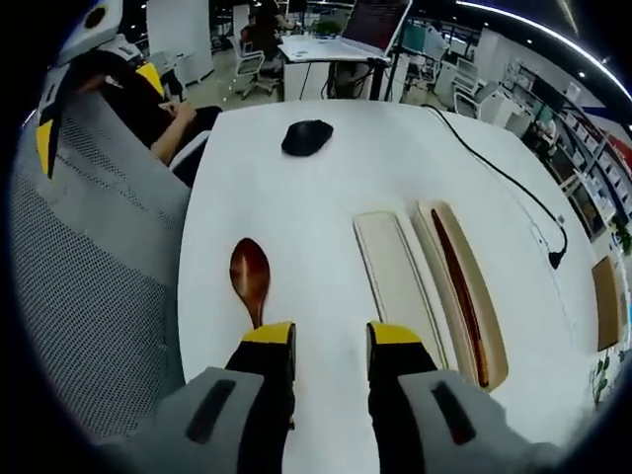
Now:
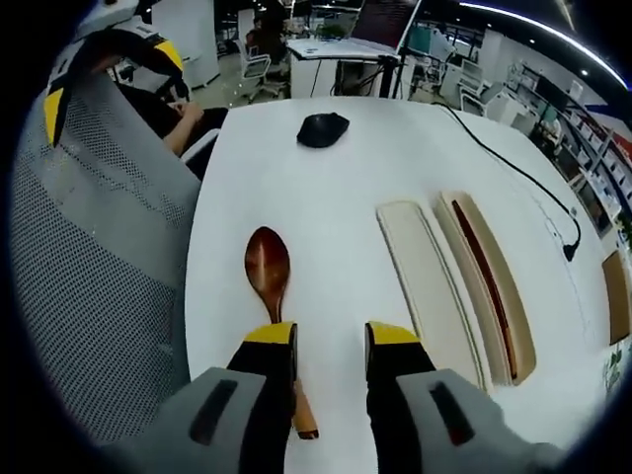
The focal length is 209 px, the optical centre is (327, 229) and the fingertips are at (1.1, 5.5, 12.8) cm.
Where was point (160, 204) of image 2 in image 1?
[152, 207]
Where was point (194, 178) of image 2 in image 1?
[183, 186]
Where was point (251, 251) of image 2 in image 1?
[235, 260]
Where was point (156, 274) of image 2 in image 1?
[149, 271]
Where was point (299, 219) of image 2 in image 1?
[280, 229]
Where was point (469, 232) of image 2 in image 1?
[446, 242]
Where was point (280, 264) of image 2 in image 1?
[261, 273]
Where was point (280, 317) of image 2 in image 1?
[261, 320]
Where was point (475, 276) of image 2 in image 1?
[447, 286]
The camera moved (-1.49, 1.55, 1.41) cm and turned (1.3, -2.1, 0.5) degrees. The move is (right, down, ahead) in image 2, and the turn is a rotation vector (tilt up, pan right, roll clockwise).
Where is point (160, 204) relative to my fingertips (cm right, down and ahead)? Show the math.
Same point in image 1: (152, 207)
Lens distortion: too large to triangulate
Estimated depth ≈ 17.9 cm
Right of the camera ≈ -19.0 cm
Down from the camera ≈ -2.8 cm
From the fingertips = (right, down, depth) − fingertips = (-19.0, -2.8, 17.9) − (1.1, 5.5, 12.8) = (-20.1, -8.3, 5.1) cm
Between the fingers? no
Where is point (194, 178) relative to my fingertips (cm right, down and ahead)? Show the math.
Same point in image 1: (183, 186)
Lens distortion: noticeable, but triangulation still works here
Corrected for the turn = (183, 186) rotated by (-1.3, 2.1, -0.5) degrees = (194, 193)
Shift in y = 193 − 178 = 15 px
Pixels from centre = 193 − 229 = -36 px
Depth = (focal length × move down − pixels from centre × move ahead) ÷ shift = (209 × 1.55 − (-36) × 1.41) ÷ 15 = (323.95 − (-50.76)) ÷ 15 = 374.71 ÷ 15 = 25.0 cm
Right of the camera ≈ -19.3 cm
Down from the camera ≈ -7.4 cm
From the fingertips = (right, down, depth) − fingertips = (-19.3, -7.4, 25.0) − (1.1, 5.5, 12.8) = (-20.4, -12.9, 12.2) cm
Between the fingers? no
